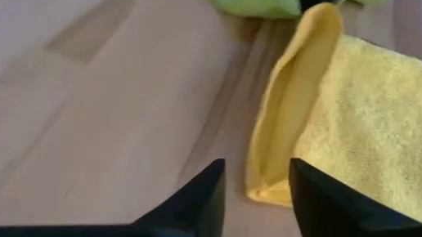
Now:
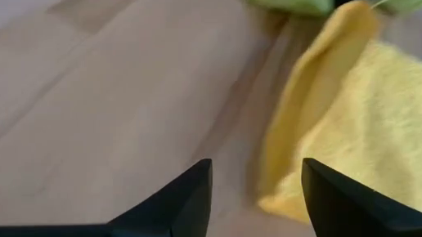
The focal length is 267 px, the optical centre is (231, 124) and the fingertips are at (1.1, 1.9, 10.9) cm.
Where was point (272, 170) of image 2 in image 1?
[257, 166]
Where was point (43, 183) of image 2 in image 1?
[63, 195]
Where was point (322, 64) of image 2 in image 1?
[296, 65]
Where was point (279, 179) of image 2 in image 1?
[264, 172]
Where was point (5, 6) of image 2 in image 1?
[6, 47]
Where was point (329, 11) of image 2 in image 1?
[298, 15]
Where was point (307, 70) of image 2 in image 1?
[282, 72]
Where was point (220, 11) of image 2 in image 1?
[198, 25]
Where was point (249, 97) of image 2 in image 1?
[233, 100]
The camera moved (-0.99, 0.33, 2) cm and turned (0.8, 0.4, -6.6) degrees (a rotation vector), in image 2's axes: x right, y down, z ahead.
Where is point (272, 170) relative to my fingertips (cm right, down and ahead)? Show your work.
Same point in image 1: (257, 166)
Lens distortion: small
With the camera's turn undone = (257, 166) rotated by (-0.8, -0.4, 6.6) degrees = (250, 172)
Parallax in x = 250 - 272 = -22 px
Pixels from centre = 250 - 231 = 19 px
Depth = (focal length * move right - pixels from centre * move ahead) / parallax = (267 * (-0.99) - 19 * 2) / (-22) = (-264.33 - 38) / (-22) = -302.33 / (-22) = 13.7 cm
Right of the camera = (x - centre x) * depth / focal length = (272 - 231) * 13.7 / 267 = 2.1 cm
Down from the camera = (y - centre y) * depth / focal length = (170 - 124) * 13.7 / 267 = 2.4 cm
From the fingertips = (right, down, depth) - fingertips = (2.1, 2.4, 13.7) - (1.1, 1.9, 10.9) = (1.0, 0.5, 2.8) cm
If I closed now, would that point be between the fingertips? no
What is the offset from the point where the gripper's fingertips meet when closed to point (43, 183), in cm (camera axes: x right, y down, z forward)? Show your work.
Same point in image 1: (63, 195)
Lens distortion: small
With the camera's turn undone = (63, 195) rotated by (-0.8, -0.4, 6.6) degrees = (52, 179)
Parallax in x = 52 - 43 = 9 px, too small to triangulate
Depth ≈ 11.3 cm
Right of the camera = (x - centre x) * depth / focal length = (43 - 231) * 11.3 / 267 = -8.0 cm
Down from the camera = (y - centre y) * depth / focal length = (183 - 124) * 11.3 / 267 = 2.5 cm
From the fingertips = (right, down, depth) - fingertips = (-8.0, 2.5, 11.3) - (1.1, 1.9, 10.9) = (-9.1, 0.6, 0.4) cm
If I closed now, would that point be between the fingertips? no
